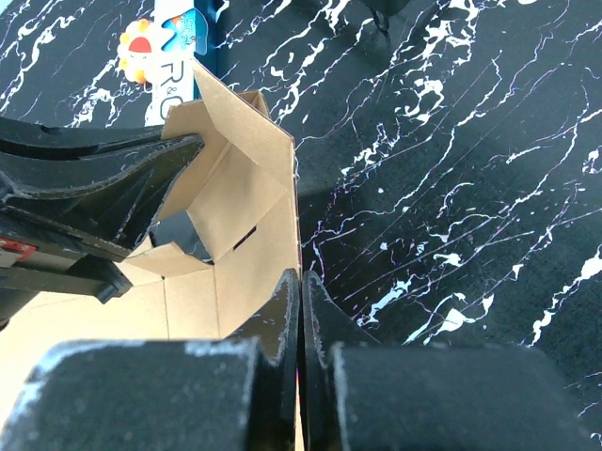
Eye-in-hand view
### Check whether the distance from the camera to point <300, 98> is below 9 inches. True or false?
false

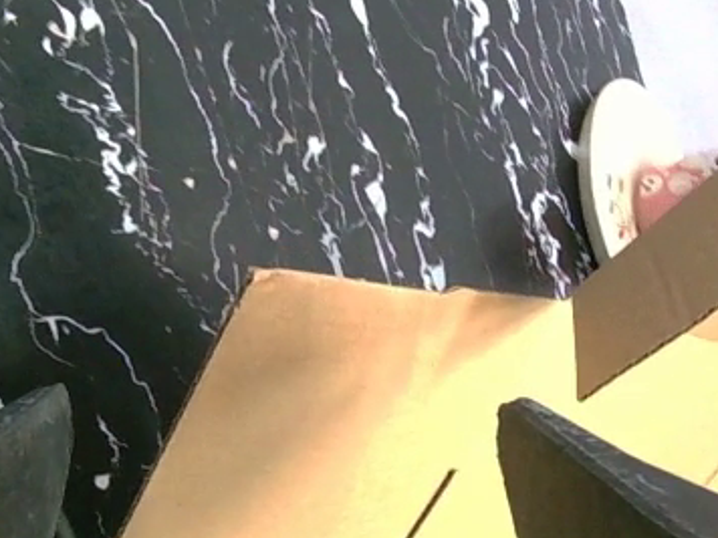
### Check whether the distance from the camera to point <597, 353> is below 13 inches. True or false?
true

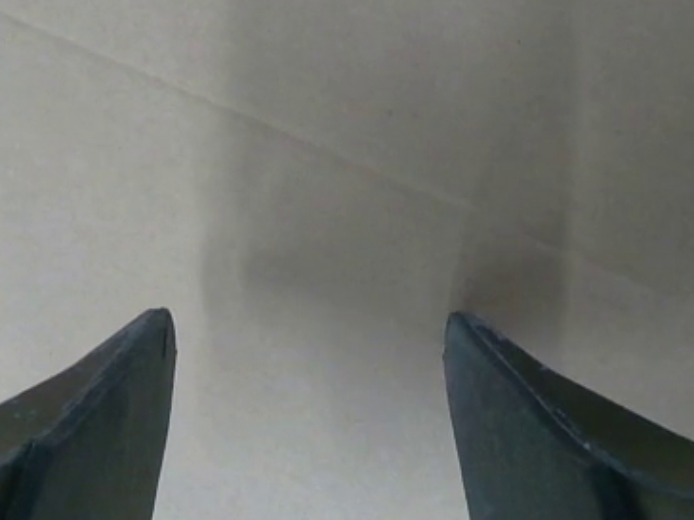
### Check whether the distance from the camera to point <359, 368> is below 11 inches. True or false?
true

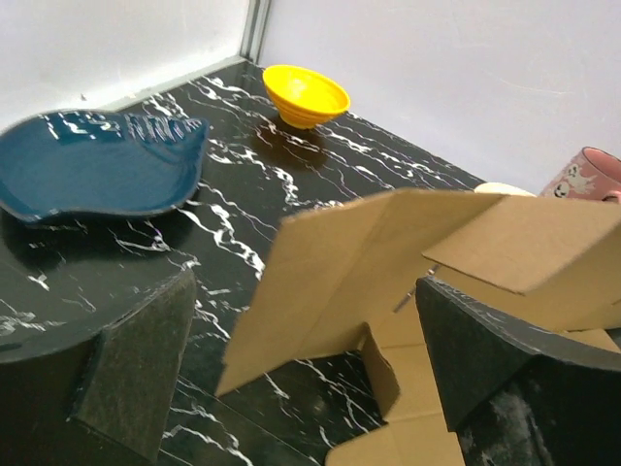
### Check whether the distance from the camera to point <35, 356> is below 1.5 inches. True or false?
false

